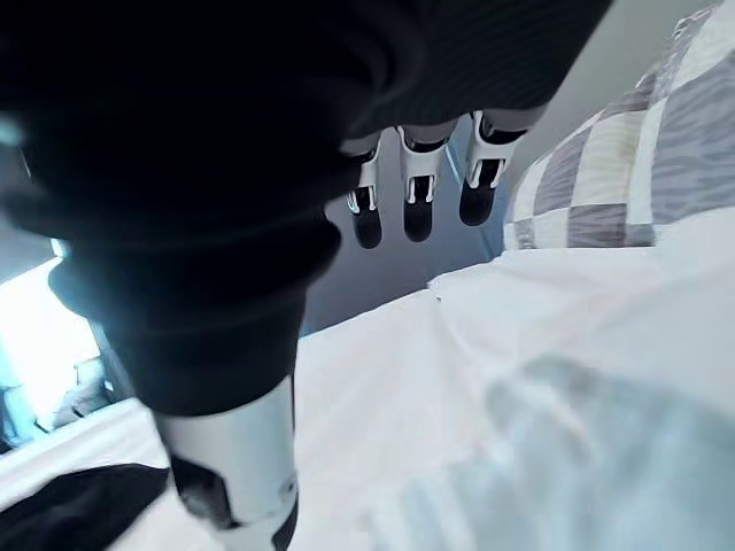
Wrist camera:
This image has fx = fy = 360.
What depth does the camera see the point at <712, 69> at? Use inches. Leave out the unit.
11
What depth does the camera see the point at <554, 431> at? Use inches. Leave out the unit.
9
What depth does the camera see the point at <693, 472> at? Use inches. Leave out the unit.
6
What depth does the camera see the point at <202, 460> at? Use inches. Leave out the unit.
3
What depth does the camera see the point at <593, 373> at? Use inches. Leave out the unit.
10
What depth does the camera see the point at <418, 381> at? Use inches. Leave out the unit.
14
